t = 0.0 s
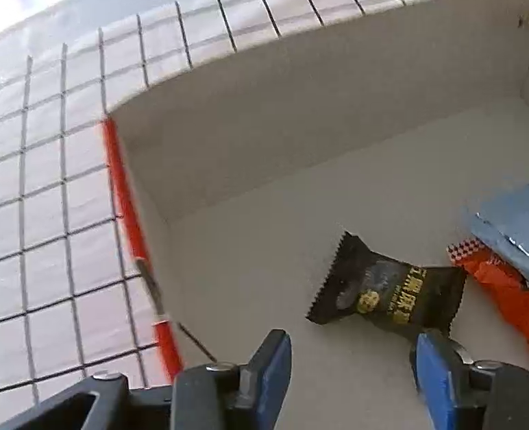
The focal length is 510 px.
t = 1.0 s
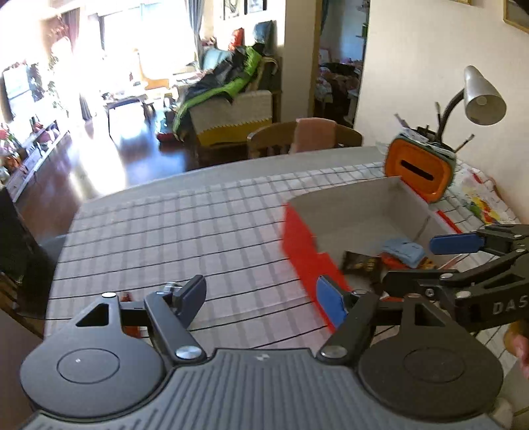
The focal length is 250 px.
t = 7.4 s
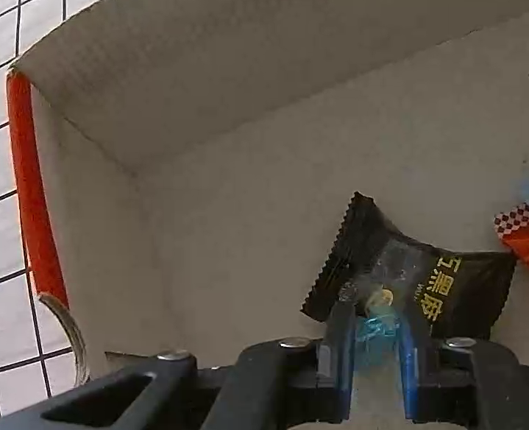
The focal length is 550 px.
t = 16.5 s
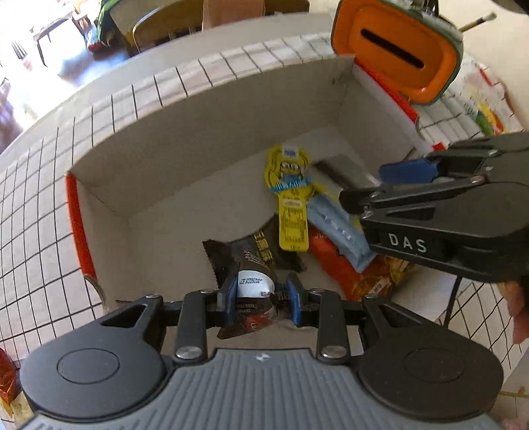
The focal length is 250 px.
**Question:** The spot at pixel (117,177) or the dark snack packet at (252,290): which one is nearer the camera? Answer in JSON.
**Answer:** {"estimate": "dark snack packet at (252,290)"}

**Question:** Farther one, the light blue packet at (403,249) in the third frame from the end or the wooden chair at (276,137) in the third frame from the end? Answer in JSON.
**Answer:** {"estimate": "wooden chair"}

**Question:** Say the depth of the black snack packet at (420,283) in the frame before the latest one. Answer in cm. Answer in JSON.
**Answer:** {"estimate_cm": 18.8}

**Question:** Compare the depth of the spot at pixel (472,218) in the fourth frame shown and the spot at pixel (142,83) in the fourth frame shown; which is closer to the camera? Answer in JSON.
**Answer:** {"estimate": "spot at pixel (472,218) in the fourth frame shown"}

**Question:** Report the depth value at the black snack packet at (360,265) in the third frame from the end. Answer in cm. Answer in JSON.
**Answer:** {"estimate_cm": 37.2}

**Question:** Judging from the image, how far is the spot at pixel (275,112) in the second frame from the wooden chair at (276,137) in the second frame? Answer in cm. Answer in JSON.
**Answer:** {"estimate_cm": 135.8}

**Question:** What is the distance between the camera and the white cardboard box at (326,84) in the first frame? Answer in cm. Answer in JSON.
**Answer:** {"estimate_cm": 27.3}

